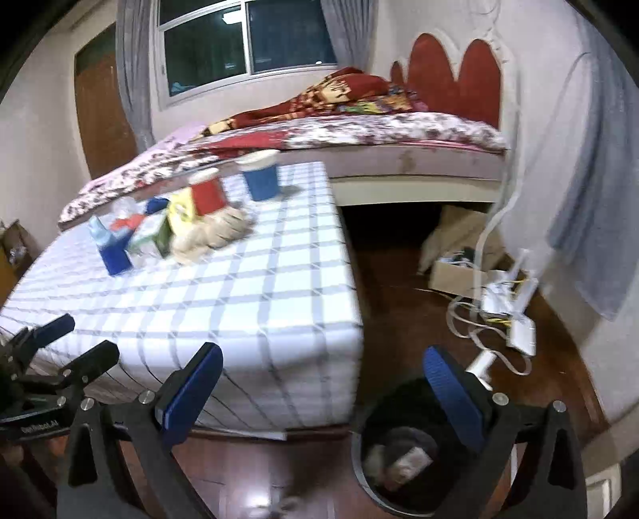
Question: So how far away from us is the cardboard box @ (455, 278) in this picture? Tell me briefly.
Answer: Looks like 71.9 cm.

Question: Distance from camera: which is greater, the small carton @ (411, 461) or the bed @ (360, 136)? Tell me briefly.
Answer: The bed is farther.

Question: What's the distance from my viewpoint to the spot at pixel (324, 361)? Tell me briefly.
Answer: Approximately 19.9 cm.

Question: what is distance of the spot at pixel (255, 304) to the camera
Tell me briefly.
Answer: 21.0 cm or so.

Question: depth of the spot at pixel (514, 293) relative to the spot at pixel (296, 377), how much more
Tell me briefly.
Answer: Depth difference is 46.7 cm.

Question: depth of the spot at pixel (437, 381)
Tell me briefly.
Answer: Around 8.9 cm.

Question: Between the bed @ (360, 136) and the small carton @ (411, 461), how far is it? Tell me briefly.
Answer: I'd say 81.6 cm.

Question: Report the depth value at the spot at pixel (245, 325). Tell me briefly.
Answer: The camera is 19.3 cm from the spot at pixel (245, 325).

